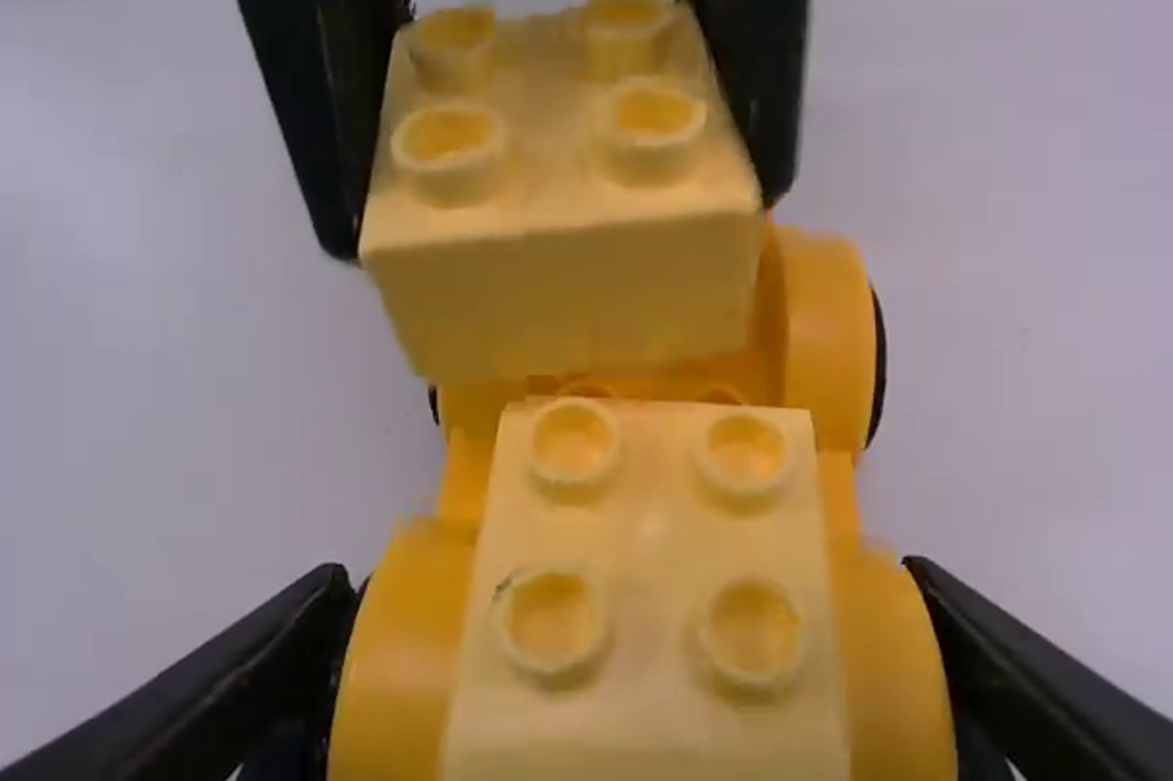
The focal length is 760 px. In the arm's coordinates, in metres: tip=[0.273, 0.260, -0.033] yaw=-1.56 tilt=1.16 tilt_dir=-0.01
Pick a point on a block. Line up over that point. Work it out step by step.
Block: pixel (650, 635)
Spot straight below the gripper: (626, 603)
Gap right in the picture ≈ 0.001 m
Gap up in the picture ≈ -0.014 m
Picture right, in the arm's axes = (cos(yaw), sin(yaw)) = (cos(-1.56), sin(-1.56)) = (0.011, -1.000)
Picture up, in the arm's axes = (-sin(yaw), cos(yaw)) = (1.000, 0.011)
Move = gap right × picture right + gap up × picture up = 0.001 × (0.011, -1.000) + (-0.014) × (1.000, 0.011) = (-0.014, -0.001) m
Goal = tip + move = (0.273, 0.260) + (-0.014, -0.001) = (0.259, 0.259) m
Distance to move = √((-0.014)² + (-0.001)²) = 0.014 m
Lined up to begin with (within 0.02 m)? 0.014 < 0.02, so yes
